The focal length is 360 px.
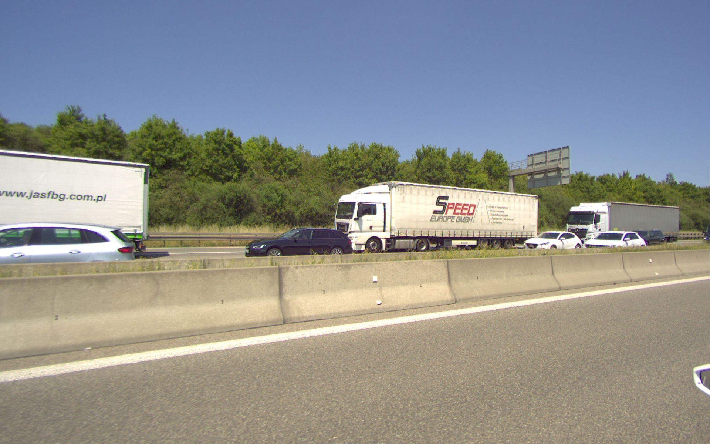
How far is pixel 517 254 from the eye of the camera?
338 inches

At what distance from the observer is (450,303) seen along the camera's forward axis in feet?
22.7

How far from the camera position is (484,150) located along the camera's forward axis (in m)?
64.5

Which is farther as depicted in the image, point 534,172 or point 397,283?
point 534,172

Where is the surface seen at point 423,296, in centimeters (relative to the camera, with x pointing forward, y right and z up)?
(683, 124, -130)

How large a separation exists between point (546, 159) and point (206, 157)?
34489 millimetres

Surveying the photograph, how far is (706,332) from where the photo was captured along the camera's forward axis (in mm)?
5316

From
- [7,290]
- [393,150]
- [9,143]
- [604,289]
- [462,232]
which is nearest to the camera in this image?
[7,290]

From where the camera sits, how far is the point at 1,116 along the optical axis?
105ft

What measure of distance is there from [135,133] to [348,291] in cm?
4392

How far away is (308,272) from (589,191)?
79.0 meters

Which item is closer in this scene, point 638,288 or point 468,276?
point 468,276

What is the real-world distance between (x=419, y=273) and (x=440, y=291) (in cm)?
58

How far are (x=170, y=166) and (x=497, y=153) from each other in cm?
5161

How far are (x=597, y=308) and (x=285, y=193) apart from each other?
32607 millimetres

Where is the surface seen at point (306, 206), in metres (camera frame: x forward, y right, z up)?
(38.08, -5.36, 1.80)

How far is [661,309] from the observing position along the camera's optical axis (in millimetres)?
6731

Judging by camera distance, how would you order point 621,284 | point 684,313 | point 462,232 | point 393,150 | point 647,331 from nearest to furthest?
point 647,331, point 684,313, point 621,284, point 462,232, point 393,150

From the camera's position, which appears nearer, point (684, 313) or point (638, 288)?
point (684, 313)

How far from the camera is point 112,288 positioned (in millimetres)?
4535

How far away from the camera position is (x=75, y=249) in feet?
26.2

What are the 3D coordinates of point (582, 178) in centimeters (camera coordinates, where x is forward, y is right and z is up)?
(7207, 4454, 884)

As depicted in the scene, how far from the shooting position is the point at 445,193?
23.6 metres
